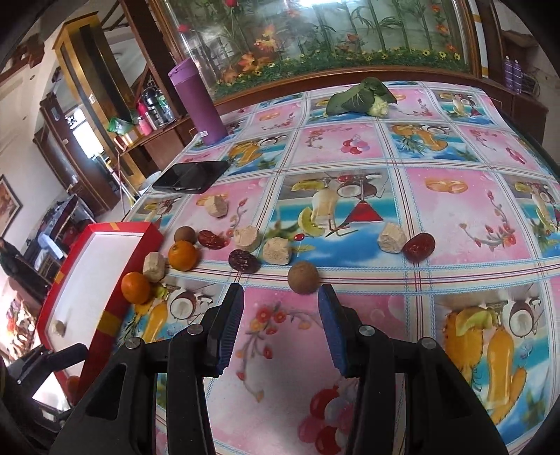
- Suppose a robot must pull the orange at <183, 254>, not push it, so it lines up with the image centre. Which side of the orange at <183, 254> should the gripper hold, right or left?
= right
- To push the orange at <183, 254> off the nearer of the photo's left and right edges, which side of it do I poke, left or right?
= right
